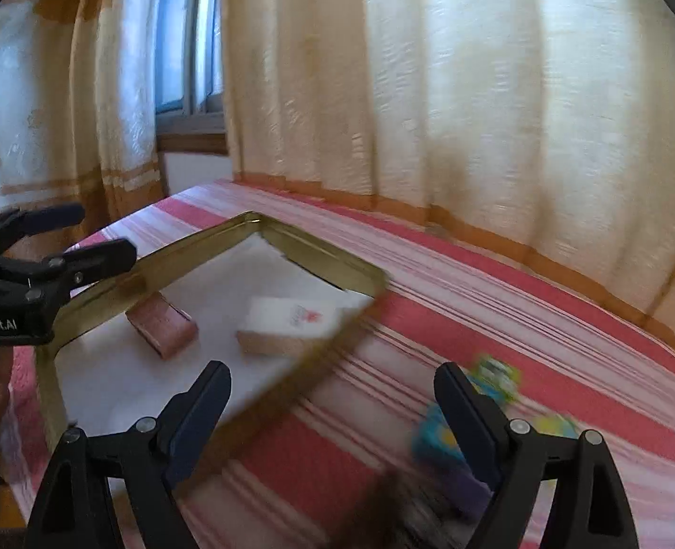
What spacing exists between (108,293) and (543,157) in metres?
0.53

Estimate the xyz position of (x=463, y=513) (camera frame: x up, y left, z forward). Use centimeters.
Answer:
(-13.1, -7.1, 10.9)

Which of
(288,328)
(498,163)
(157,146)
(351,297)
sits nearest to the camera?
(288,328)

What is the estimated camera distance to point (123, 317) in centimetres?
23.6

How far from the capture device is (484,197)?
1.179 ft

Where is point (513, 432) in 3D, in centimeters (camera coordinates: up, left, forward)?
(-4.4, -5.1, 6.3)

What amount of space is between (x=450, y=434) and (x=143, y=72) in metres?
1.06

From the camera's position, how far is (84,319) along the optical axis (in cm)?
20.5

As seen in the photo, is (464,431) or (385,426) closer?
(464,431)

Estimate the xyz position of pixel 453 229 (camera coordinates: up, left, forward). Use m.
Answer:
(0.069, -0.176, 0.415)

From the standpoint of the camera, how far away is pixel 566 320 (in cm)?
28.5

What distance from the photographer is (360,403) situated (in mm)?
202

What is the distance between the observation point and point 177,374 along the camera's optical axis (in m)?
0.20

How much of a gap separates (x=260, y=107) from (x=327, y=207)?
0.746 feet

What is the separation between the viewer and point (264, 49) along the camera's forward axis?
1.243 ft

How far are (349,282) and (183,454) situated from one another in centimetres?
23.3

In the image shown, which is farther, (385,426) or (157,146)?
(157,146)

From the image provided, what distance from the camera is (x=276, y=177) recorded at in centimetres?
54.2

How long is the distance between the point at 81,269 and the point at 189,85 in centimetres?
89.8

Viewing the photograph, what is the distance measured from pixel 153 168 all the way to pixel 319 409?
0.95 metres

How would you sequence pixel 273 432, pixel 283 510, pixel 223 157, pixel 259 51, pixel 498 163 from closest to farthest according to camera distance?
pixel 283 510, pixel 273 432, pixel 498 163, pixel 259 51, pixel 223 157

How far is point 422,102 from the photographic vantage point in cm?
33.3
